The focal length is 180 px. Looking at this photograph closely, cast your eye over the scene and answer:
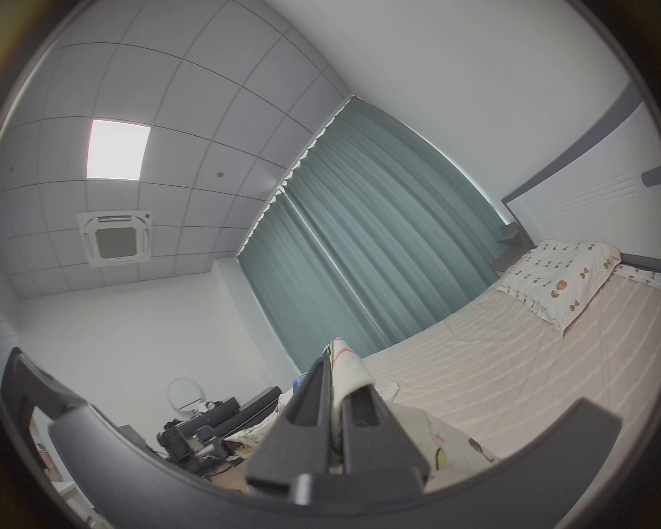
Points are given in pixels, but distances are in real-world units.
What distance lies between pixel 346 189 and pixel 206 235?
2.150 m

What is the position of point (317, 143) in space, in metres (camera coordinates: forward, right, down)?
(2.088, -0.171, -1.614)

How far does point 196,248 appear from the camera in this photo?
241.9cm

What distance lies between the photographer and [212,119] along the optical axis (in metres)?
1.180

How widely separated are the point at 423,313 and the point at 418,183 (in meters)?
1.273

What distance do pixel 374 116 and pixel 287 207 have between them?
5.343 ft

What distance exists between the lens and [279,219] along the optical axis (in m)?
2.549

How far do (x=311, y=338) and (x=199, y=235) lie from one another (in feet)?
7.334

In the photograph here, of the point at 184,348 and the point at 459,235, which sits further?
the point at 184,348

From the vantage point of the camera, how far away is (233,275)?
2997mm

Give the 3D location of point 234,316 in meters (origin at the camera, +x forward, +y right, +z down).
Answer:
(2.679, -1.591, 0.862)

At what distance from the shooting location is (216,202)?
202.2 centimetres

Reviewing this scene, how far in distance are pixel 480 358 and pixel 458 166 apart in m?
1.556

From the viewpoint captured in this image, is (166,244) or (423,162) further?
(166,244)

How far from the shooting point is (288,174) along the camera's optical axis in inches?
93.31

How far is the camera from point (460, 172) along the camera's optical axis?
1.323 meters

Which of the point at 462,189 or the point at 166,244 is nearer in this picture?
the point at 462,189

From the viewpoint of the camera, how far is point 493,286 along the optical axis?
3.327ft

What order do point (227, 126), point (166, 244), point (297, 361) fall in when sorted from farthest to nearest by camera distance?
point (297, 361) > point (166, 244) > point (227, 126)

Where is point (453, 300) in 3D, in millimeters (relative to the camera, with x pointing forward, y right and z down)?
(1464, 1165, 342)

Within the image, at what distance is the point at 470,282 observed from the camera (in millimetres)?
1376

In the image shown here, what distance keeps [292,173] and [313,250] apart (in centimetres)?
117.7

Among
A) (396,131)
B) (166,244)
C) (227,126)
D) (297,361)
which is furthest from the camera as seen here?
(297,361)
